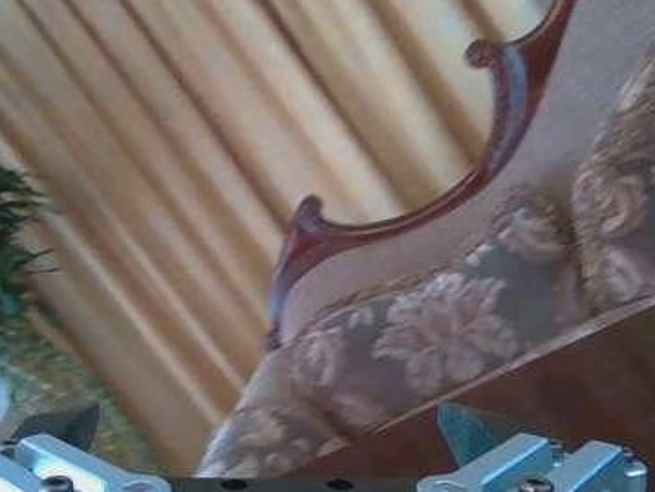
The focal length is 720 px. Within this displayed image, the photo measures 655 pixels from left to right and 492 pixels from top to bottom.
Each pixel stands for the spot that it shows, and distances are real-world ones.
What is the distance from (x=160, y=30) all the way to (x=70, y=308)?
1169 mm

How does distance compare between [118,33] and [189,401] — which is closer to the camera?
[118,33]

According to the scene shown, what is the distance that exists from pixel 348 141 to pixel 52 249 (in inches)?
49.22

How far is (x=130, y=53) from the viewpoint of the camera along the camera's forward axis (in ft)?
7.816

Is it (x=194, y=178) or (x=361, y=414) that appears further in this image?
(x=194, y=178)

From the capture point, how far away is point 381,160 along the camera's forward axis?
92.60 inches

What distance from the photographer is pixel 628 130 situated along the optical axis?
1426mm

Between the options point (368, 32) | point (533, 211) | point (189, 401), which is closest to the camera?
point (533, 211)

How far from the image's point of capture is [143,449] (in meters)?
2.229

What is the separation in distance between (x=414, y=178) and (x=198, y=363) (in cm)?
109.9

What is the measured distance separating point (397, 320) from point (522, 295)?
26.9 cm

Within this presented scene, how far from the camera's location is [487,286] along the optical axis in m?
1.570

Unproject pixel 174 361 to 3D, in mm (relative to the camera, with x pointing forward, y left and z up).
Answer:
(2774, 603, -455)

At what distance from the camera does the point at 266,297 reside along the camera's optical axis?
260.2cm

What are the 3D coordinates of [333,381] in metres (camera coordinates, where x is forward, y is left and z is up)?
(1.661, -0.012, -0.311)

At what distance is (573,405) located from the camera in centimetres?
53.1

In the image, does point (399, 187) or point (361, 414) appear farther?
point (399, 187)

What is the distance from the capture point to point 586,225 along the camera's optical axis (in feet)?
4.889

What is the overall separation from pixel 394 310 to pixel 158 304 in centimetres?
132.5

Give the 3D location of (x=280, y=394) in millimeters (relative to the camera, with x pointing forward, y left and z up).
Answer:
(1734, 115, -359)

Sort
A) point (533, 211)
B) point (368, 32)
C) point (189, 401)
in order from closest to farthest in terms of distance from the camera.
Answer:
point (533, 211)
point (368, 32)
point (189, 401)

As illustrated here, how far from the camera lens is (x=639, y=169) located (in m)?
1.404

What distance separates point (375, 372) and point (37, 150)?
5.416 feet
